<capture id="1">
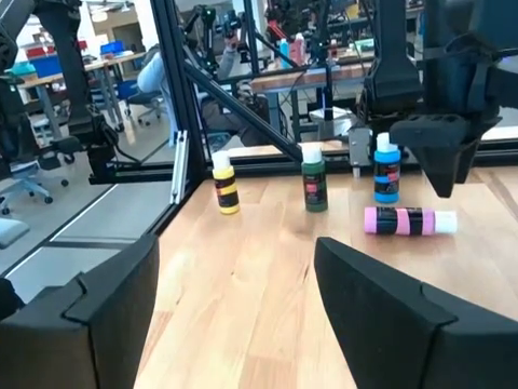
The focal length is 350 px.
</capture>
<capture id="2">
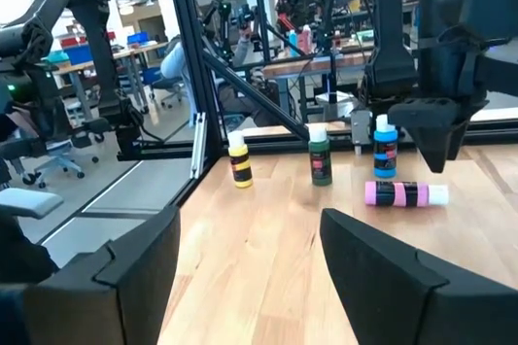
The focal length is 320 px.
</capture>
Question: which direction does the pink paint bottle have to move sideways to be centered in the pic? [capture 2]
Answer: left

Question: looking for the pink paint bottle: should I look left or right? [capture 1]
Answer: right

